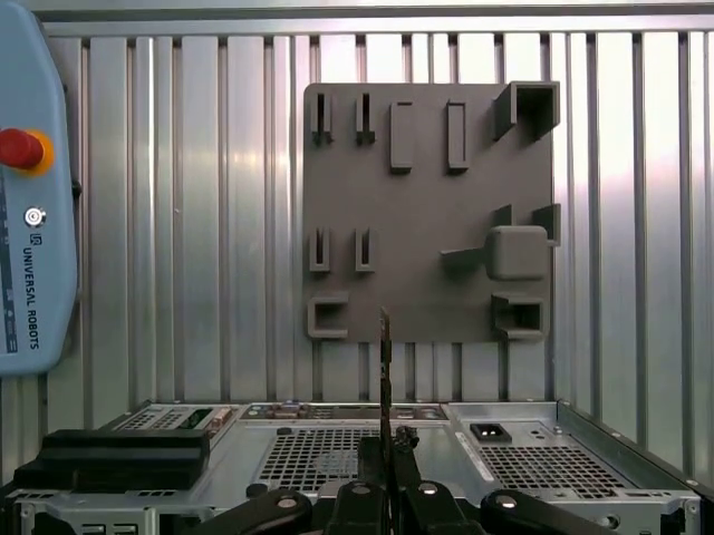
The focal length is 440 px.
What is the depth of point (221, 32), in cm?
37.5
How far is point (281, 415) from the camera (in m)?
0.330
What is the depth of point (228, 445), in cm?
28.0
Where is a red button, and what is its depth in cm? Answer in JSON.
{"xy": [20, 149], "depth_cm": 32.0}
